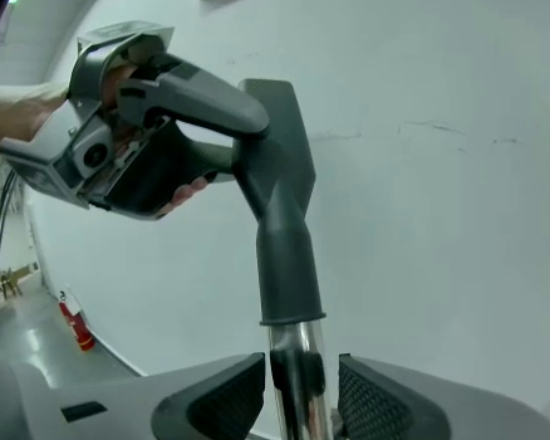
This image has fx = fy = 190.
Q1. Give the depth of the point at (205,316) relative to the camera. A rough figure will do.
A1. around 34 cm

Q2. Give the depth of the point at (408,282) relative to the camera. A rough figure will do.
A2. around 21 cm

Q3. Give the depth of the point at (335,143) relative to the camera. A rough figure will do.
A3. around 23 cm

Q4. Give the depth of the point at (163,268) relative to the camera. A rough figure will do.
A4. around 38 cm

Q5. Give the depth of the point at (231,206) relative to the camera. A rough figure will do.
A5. around 30 cm

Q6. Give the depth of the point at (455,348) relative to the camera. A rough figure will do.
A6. around 17 cm

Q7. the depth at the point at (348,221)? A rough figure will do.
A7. around 24 cm

